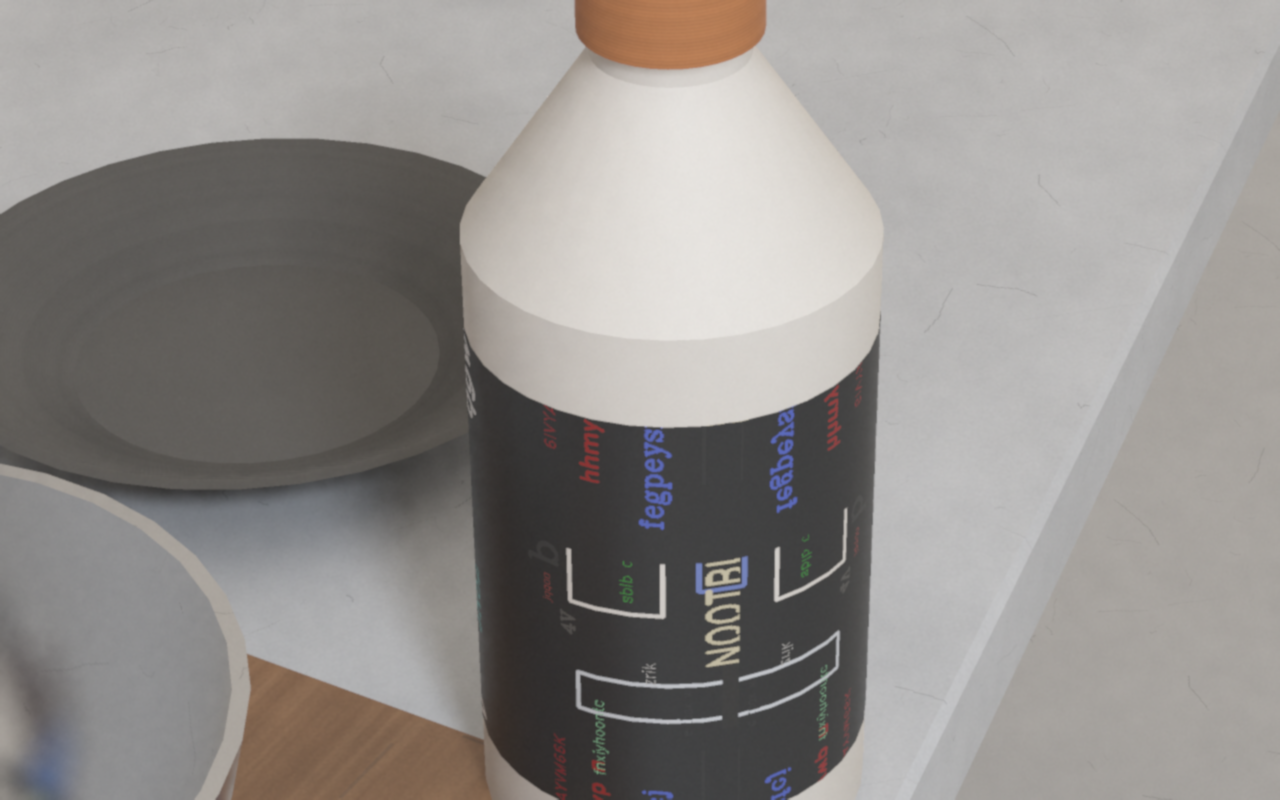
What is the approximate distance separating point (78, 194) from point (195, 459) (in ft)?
0.307

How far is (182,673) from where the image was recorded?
53.4 cm

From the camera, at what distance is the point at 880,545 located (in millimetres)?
630

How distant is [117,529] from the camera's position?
54.5 centimetres

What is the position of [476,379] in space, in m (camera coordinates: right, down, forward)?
(-0.027, -0.003, 0.514)

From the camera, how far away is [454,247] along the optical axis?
705 mm

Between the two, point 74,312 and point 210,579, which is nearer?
point 210,579

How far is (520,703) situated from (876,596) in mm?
103

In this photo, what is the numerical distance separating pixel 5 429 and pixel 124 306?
72mm

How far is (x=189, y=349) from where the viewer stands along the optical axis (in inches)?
26.99

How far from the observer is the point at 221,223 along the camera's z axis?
71.9 centimetres

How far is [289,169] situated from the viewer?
2.383ft

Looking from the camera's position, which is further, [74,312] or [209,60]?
[209,60]

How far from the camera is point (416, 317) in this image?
2.282ft

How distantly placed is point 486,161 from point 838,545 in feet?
0.861

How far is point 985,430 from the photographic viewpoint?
664 mm

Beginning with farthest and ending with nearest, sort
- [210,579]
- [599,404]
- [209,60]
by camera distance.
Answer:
[209,60] > [210,579] > [599,404]

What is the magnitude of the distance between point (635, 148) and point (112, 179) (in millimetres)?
264

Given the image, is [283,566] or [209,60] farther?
[209,60]

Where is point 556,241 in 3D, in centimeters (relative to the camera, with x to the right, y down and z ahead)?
(-1.3, -2.5, 48.9)

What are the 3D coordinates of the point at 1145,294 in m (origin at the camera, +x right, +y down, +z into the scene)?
(0.114, -0.024, 0.708)

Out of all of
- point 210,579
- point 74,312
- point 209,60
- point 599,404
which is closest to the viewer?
point 599,404

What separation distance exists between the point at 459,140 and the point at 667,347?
29.5cm
